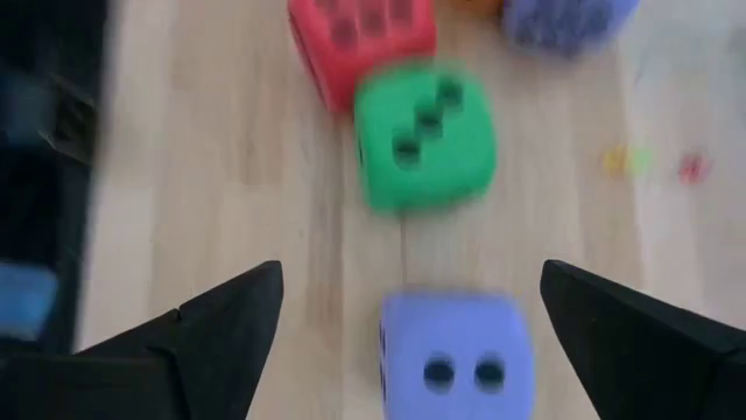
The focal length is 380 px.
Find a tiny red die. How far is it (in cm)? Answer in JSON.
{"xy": [353, 34], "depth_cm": 22.3}
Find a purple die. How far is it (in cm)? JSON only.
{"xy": [557, 27], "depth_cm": 28.3}
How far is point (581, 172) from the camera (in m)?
0.302
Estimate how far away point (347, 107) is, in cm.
26.1
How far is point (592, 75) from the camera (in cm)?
31.6
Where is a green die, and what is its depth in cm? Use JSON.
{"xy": [423, 120], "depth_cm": 21.6}
